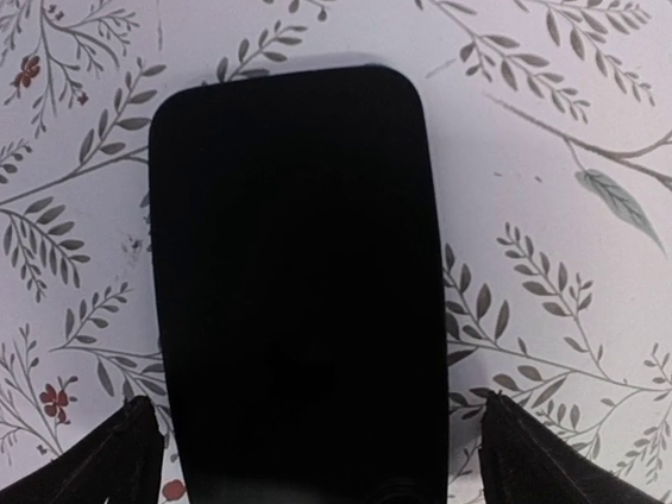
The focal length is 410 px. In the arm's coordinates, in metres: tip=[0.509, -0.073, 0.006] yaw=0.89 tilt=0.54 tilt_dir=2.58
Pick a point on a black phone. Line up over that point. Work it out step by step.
Black phone: pixel (294, 224)
Where the gripper would land: (319, 422)
Gap right in the picture ≈ -0.005 m
Gap up in the picture ≈ 0.050 m
Picture right, in the arm's axes = (cos(yaw), sin(yaw)) = (cos(0.89), sin(0.89)) = (0.629, 0.777)
Picture up, in the arm's axes = (-sin(yaw), cos(yaw)) = (-0.777, 0.629)
Move = gap right × picture right + gap up × picture up = -0.005 × (0.629, 0.777) + 0.050 × (-0.777, 0.629) = (-0.042, 0.028) m
Goal = tip + move = (0.509, -0.073) + (-0.042, 0.028) = (0.467, -0.045) m
Distance to move = √((-0.042)² + 0.028²) = 0.050 m
Lined up already (within 0.02 m)? 0.050 ≥ 0.02, so no
